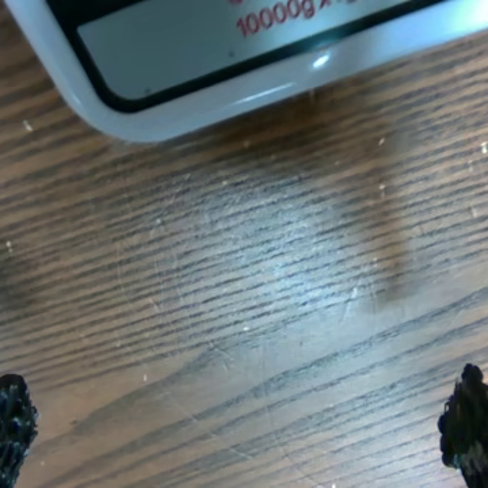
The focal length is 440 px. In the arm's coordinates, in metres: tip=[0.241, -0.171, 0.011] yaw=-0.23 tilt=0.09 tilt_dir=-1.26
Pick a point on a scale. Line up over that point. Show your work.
Scale: pixel (163, 65)
Spot straight below the gripper: (241, 330)
Offset right in the image: about -0.013 m
Offset up in the image: about 0.068 m
Image right, in the arm's axes = (cos(yaw), sin(yaw)) = (cos(-0.23), sin(-0.23)) = (0.974, -0.228)
Image up, in the arm's axes = (-sin(yaw), cos(yaw)) = (0.228, 0.974)
Move = offset right * image right + offset up * image up = -0.013 * (0.974, -0.228) + 0.068 * (0.228, 0.974) = (0.003, 0.069) m
Goal = tip + move = (0.241, -0.171) + (0.003, 0.069) = (0.244, -0.102) m
Length of the move = sqrt(0.003^2 + 0.069^2) = 0.069 m
Lined up already (within 0.02 m)? 0.069 >= 0.02, so no
